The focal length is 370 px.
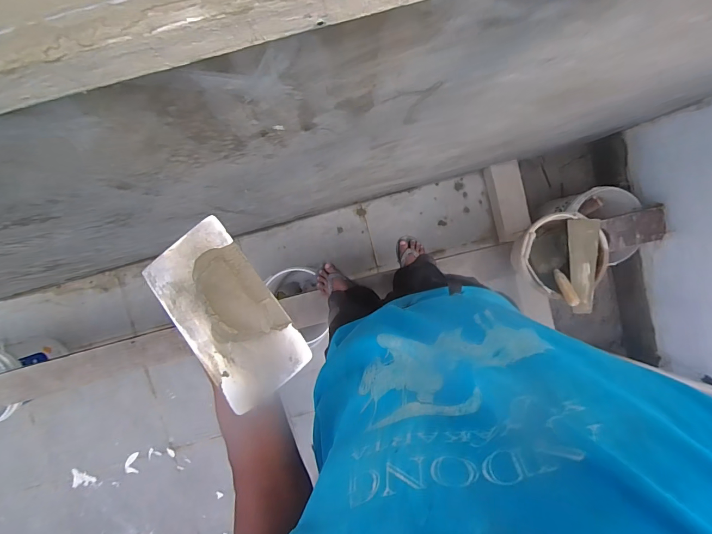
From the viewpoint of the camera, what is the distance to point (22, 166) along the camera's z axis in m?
0.34

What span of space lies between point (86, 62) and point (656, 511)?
1.070ft

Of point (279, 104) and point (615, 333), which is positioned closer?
point (279, 104)

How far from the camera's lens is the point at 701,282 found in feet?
4.35

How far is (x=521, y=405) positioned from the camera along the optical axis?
8.81 inches

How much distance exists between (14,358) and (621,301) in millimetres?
2438

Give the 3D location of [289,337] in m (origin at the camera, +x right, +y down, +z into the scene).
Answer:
(-0.058, 0.062, 0.327)

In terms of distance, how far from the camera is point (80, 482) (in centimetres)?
163.7

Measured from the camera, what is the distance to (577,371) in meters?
0.25

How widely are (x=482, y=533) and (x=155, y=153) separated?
0.41m

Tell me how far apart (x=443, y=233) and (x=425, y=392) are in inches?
56.10

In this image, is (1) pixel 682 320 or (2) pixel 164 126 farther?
(1) pixel 682 320

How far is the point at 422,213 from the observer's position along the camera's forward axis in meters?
1.65

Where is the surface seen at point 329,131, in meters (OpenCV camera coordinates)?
(-0.033, -0.167, 0.460)

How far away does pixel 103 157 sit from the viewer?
35.4 cm

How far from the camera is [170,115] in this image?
30.1 cm

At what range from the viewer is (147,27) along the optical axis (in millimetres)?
169

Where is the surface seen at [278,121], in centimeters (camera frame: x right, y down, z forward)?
(-7.9, -14.7, 37.9)

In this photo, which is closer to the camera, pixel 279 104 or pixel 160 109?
pixel 160 109

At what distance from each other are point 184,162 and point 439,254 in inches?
52.24

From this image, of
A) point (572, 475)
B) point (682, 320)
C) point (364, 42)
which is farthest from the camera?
point (682, 320)

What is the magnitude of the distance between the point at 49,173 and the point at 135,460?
67.97 inches

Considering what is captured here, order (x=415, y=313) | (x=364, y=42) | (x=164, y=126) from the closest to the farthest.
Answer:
(x=364, y=42) → (x=164, y=126) → (x=415, y=313)
